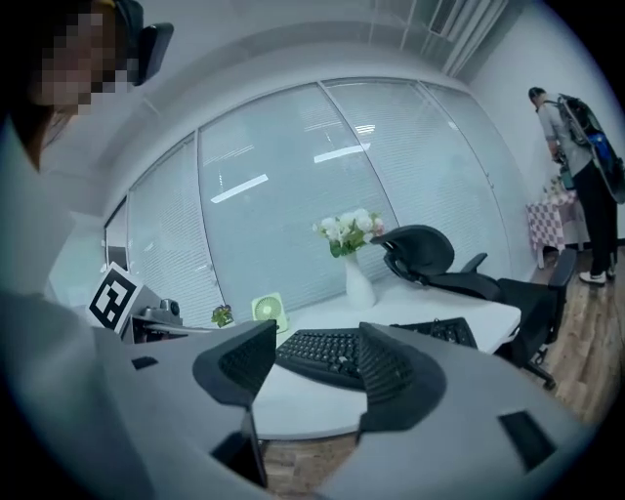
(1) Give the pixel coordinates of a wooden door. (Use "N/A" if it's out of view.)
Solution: N/A
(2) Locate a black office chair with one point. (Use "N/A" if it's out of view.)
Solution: (430,259)
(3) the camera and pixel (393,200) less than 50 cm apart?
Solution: no
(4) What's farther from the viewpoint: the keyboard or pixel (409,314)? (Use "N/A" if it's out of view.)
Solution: Pixel (409,314) lies farther out.
